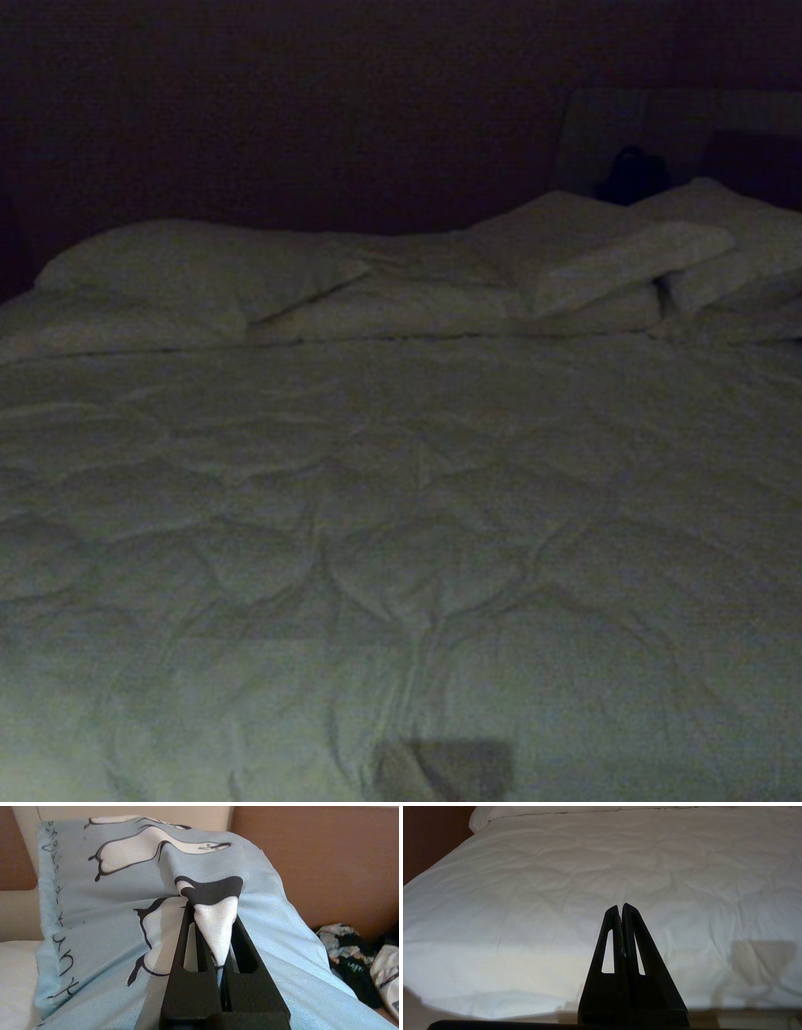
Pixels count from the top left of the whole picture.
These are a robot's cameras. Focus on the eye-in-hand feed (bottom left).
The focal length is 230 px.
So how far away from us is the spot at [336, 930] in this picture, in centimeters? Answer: 85.8 cm
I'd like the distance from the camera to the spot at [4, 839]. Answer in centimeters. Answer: 58.2 cm
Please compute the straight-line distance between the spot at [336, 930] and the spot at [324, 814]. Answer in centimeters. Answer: 43.6 cm
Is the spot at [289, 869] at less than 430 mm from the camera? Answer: Nope
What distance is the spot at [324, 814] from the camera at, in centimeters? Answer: 61.3 cm
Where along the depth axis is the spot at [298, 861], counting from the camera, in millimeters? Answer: 689 mm
